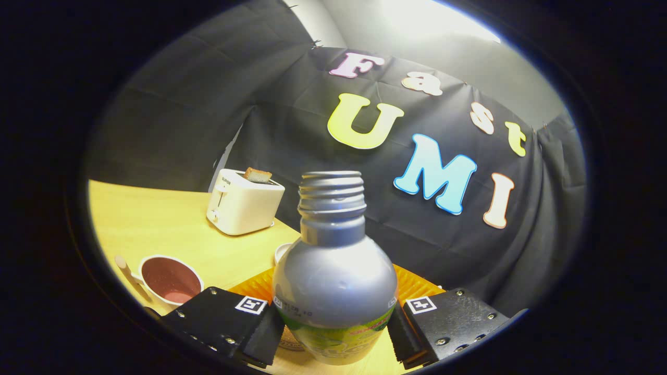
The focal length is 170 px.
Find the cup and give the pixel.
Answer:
[169,281]

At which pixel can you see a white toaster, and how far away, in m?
(244, 205), 0.372 m

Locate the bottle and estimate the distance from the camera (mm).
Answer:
[336, 281], 64 mm

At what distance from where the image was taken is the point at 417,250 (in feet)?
1.947

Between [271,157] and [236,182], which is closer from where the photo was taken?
[236,182]

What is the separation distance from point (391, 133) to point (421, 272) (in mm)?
683

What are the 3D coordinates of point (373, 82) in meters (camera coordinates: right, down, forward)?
(0.192, -0.697, 0.718)

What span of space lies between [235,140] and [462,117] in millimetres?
1269

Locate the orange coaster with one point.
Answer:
(414, 286)

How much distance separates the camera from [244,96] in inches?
30.08

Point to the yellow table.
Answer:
(156,224)

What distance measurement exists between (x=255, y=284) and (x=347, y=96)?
90.2cm

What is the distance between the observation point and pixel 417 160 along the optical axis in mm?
633

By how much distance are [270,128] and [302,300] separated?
0.923m

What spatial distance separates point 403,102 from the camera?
0.673m

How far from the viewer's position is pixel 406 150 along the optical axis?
646mm

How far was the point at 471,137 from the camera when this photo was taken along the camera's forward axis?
590mm

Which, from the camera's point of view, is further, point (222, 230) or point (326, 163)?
point (326, 163)

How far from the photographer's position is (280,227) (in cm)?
56.5

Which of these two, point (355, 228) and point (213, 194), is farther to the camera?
point (213, 194)

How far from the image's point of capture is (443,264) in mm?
559

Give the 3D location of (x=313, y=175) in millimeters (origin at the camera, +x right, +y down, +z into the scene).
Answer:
(-11, -10, 77)
